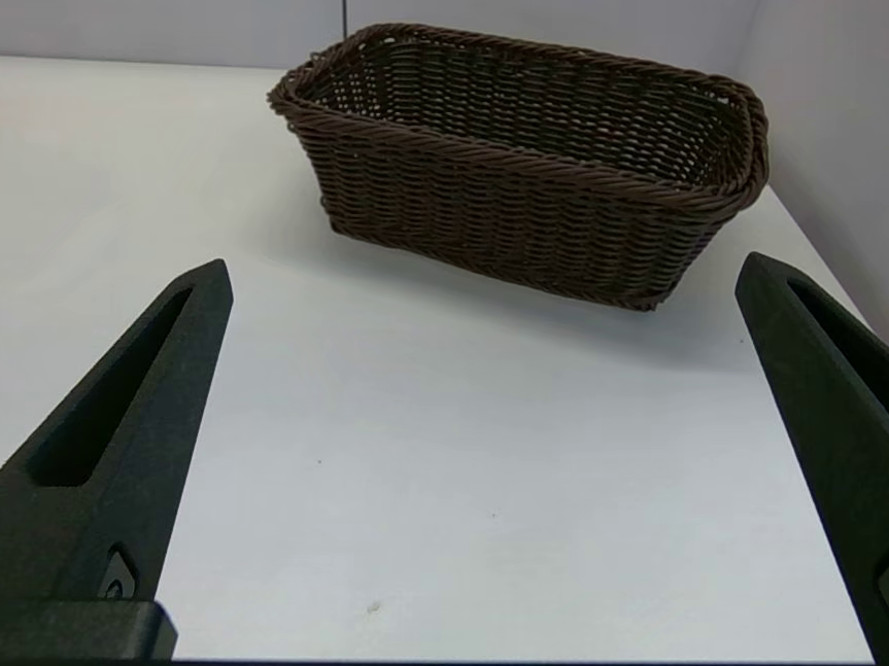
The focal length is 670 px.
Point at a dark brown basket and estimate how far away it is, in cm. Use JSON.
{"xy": [527, 159], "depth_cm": 34.7}
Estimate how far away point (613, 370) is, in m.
0.369
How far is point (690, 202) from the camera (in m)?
0.324
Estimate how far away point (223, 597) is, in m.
0.262
